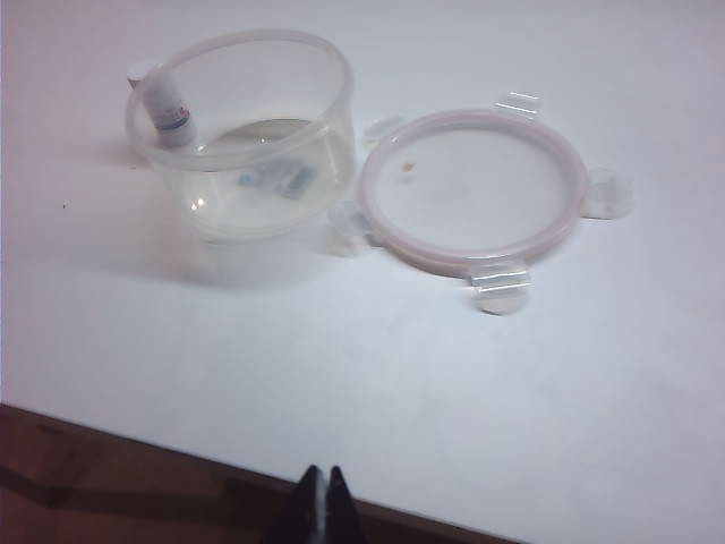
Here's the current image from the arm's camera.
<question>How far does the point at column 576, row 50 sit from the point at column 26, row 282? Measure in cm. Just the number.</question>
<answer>48.5</answer>
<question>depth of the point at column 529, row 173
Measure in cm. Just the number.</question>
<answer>37.0</answer>
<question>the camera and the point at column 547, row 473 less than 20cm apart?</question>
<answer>no</answer>
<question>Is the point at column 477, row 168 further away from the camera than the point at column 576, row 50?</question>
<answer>no</answer>
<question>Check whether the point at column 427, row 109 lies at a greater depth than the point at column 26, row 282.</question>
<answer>yes</answer>
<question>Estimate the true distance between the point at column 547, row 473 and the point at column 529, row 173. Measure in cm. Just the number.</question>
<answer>20.9</answer>
